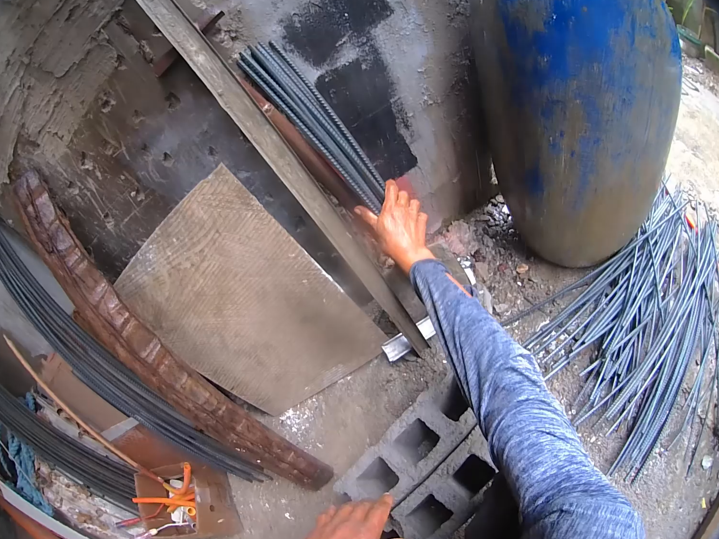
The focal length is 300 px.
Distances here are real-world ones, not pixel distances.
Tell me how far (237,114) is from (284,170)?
106 mm

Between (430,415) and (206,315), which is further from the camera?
(206,315)

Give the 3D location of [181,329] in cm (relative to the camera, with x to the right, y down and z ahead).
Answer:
(-39.4, 13.3, 56.1)

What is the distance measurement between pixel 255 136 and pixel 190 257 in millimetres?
284

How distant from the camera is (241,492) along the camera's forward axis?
64.5 cm

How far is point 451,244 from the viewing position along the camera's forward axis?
34.82 inches

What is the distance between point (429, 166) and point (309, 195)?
421 mm

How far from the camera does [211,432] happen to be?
1.488 ft

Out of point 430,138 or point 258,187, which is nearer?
point 258,187

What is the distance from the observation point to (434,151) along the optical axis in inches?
27.24

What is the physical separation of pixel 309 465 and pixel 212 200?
0.612 metres

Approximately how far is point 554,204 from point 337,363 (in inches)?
24.94

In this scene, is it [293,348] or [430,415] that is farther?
[293,348]

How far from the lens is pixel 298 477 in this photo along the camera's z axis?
0.553 metres

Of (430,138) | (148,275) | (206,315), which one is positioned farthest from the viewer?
(430,138)

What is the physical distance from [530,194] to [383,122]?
13.93 inches

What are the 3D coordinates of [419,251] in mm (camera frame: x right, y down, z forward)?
(96, -29, 465)

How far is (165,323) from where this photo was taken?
1.770ft

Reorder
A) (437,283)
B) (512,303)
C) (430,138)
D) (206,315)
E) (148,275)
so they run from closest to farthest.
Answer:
(437,283), (148,275), (206,315), (430,138), (512,303)

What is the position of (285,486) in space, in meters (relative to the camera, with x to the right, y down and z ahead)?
(-0.201, 0.604, 0.636)

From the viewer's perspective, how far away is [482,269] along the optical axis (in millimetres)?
808

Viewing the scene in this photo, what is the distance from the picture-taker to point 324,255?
2.337 feet

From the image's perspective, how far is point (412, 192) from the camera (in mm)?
746
